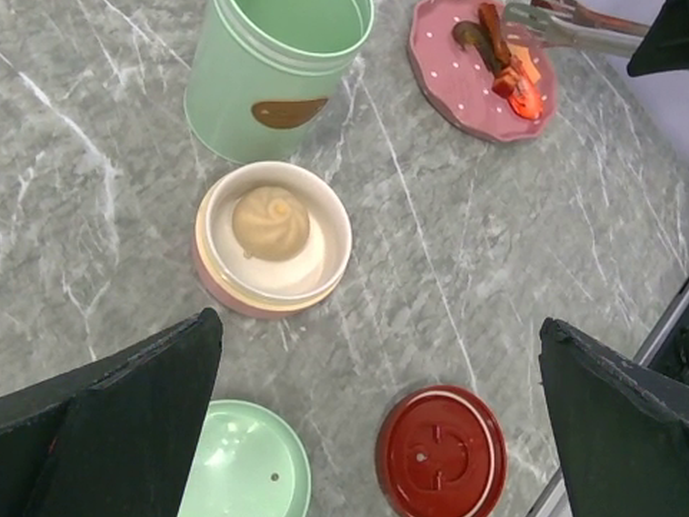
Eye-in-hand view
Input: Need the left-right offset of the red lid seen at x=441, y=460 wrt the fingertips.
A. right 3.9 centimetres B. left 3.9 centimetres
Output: A.
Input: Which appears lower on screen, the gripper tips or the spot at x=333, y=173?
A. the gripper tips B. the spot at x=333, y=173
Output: A.
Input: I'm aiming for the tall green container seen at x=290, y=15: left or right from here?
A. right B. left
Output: B.
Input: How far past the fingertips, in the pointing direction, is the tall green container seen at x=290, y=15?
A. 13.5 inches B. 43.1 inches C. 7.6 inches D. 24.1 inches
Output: A.
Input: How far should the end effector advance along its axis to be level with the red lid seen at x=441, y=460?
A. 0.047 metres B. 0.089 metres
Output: B.
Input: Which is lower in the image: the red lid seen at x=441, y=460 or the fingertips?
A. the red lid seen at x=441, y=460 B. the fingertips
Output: A.
